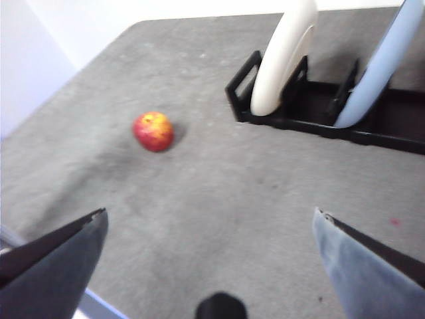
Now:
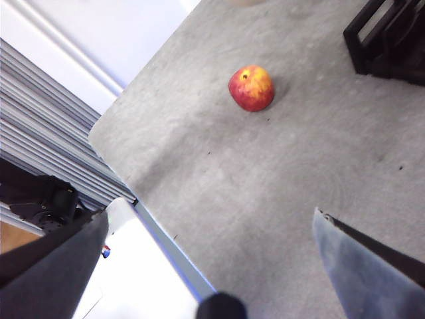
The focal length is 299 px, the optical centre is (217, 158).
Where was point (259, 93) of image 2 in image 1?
[161, 134]
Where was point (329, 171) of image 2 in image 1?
[225, 195]
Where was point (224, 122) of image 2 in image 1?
[127, 163]
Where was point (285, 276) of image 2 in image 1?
[196, 288]
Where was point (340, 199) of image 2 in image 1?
[235, 215]
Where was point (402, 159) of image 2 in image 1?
[275, 180]
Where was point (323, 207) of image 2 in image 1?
[222, 224]
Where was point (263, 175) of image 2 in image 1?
[170, 204]
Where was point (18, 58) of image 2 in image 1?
out of view
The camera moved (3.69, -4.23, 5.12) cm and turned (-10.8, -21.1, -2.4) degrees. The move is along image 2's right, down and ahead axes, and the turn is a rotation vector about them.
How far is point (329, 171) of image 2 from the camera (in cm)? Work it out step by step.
Match in image 1: (225, 195)
Lens distortion: small
Corrected for the turn = (225, 195) rotated by (10.8, 21.1, 2.4) degrees = (341, 141)
Parallax in y = 141 - 171 = -30 px
Pixels from centre = 141 - 158 = -17 px
Depth = (focal length · move down - pixels from centre · move ahead) / parallax = (299 · (-4.23) - (-17) · 5.12) / (-30) = (-1264.77 - (-87.04)) / (-30) = -1177.73 / (-30) = 39.3 cm
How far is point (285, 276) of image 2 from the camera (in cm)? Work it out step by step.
Match in image 1: (196, 288)
Lens distortion: small
Corrected for the turn = (196, 288) rotated by (10.8, 21.1, 2.4) degrees = (303, 230)
Parallax in y = 230 - 276 = -46 px
Pixels from centre = 230 - 158 = 72 px
Depth = (focal length · move down - pixels from centre · move ahead) / parallax = (299 · (-4.23) - 72 · 5.12) / (-46) = (-1264.77 - 368.64) / (-46) = -1633.41 / (-46) = 35.5 cm
